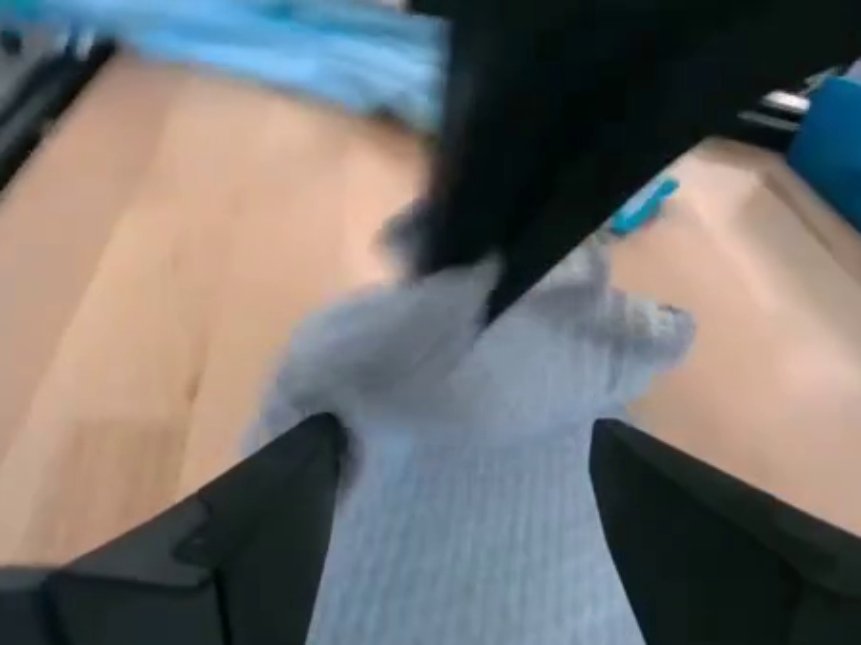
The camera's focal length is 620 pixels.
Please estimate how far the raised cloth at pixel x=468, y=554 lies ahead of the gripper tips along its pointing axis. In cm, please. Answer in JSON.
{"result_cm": 5}
